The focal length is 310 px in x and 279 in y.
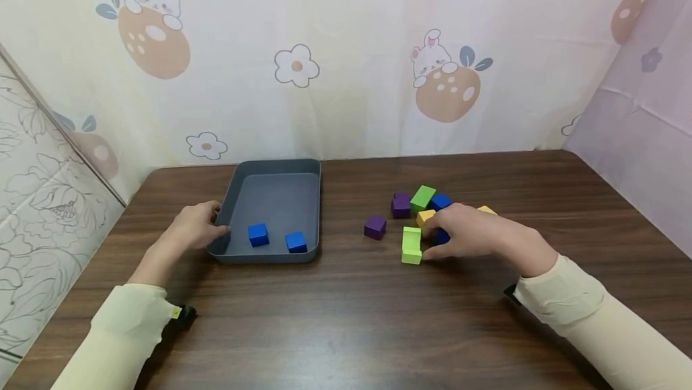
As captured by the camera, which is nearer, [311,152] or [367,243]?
[367,243]

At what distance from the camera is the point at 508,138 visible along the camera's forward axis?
0.729 m

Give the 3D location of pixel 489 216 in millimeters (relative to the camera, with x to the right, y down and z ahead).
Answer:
(191, 31, 433)

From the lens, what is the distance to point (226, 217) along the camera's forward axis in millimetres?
608

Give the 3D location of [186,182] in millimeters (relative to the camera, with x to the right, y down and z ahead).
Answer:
(-369, -31, 705)

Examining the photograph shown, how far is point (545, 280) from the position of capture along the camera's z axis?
14.83 inches

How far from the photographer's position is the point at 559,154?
0.748 metres

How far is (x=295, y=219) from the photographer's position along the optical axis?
1.994 feet

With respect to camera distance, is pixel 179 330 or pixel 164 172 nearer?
pixel 179 330

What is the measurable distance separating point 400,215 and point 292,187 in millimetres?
241

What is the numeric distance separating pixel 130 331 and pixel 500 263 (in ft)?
1.751

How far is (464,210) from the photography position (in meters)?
0.458

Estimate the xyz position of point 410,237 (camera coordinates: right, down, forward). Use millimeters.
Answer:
(109, 80, 548)

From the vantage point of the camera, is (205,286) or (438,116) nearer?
(205,286)

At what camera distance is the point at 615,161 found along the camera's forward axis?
2.113 ft

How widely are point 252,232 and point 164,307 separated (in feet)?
0.582

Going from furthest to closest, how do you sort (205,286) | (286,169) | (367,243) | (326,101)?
(286,169) → (326,101) → (367,243) → (205,286)

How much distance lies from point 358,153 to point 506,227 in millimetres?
394

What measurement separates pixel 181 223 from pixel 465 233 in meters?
0.409

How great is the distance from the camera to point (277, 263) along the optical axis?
0.533m

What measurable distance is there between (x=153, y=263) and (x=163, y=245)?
0.030 m

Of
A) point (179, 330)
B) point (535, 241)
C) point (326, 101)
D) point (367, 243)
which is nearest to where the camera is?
point (535, 241)

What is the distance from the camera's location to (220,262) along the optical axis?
1.751 feet
